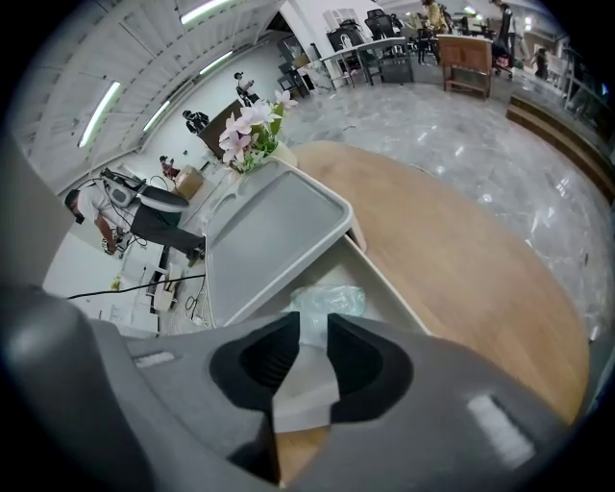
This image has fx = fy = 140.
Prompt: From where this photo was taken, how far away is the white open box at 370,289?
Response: 14.3 centimetres.

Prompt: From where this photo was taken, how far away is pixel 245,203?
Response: 21.2 centimetres.

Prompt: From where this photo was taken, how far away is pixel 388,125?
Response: 100.1 centimetres.

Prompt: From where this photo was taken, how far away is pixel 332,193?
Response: 14.1 centimetres.

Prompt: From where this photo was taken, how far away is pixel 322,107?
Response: 195.9 centimetres.

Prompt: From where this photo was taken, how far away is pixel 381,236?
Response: 18.0 centimetres.

